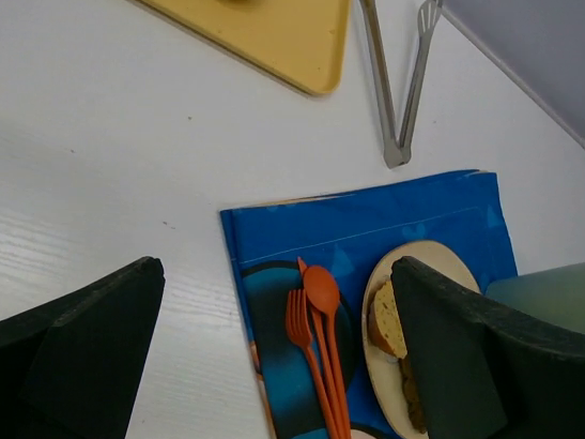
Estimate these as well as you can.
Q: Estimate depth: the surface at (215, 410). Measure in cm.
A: 31.3 centimeters from the camera.
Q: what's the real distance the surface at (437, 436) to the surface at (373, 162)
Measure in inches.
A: Around 15.0 inches.
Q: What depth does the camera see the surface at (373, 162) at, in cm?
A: The camera is 46.7 centimeters from the surface at (373, 162).
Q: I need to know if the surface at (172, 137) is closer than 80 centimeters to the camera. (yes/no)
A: Yes.
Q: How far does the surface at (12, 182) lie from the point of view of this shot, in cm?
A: 26.8 centimeters, roughly.
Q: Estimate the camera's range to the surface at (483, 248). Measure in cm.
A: Its depth is about 54.7 centimeters.
